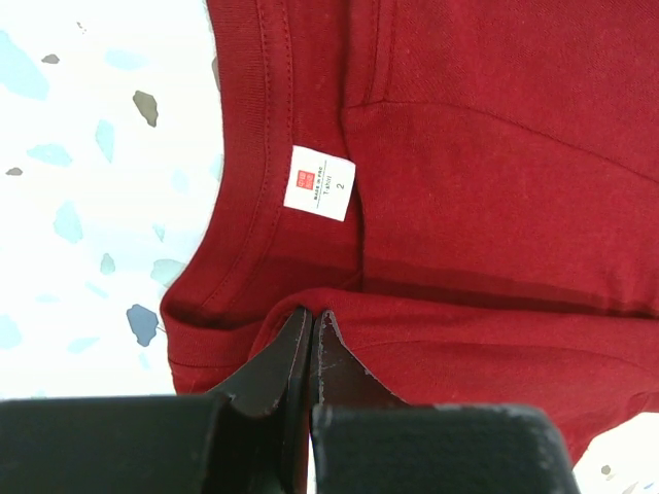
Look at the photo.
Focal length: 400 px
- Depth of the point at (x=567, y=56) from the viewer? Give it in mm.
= 166
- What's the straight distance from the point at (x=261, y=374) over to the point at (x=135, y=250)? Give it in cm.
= 10.3
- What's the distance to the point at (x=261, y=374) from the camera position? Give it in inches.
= 3.4
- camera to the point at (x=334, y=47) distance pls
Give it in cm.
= 14.2
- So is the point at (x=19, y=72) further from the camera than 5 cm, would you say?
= yep
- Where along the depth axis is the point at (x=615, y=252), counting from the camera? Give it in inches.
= 8.4
